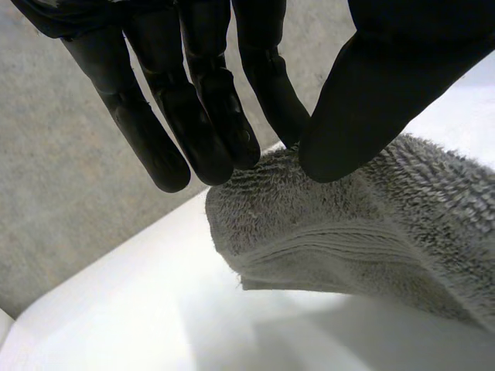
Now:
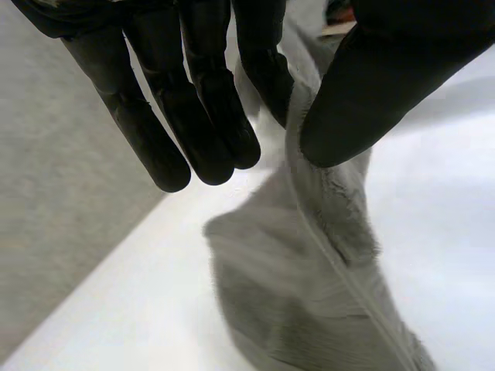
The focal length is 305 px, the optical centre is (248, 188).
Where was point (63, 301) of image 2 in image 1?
[120, 244]
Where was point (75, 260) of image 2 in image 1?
[140, 206]
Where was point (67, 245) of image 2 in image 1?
[136, 188]
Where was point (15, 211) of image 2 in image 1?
[95, 139]
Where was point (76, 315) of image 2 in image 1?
[130, 264]
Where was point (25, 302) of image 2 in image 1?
[85, 235]
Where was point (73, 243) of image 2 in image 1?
[142, 188]
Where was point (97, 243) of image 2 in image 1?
[166, 194]
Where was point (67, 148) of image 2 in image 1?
hidden
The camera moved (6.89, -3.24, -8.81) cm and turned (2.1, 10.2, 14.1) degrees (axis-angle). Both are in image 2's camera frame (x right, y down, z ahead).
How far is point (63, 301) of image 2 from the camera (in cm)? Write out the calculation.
In image 1: (120, 244)
Lens distortion: small
Corrected for the turn = (120, 244) rotated by (-2.1, -10.2, -14.1) degrees = (71, 301)
Shift in x = 71 - 63 = 8 px, too small to triangulate
Depth ~ 62.6 cm
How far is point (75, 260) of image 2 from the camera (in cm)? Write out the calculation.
In image 1: (140, 206)
Lens distortion: small
Corrected for the turn = (140, 206) rotated by (-2.1, -10.2, -14.1) degrees = (84, 254)
Shift in x = 84 - 75 = 9 px, too small to triangulate
Depth ~ 63.6 cm
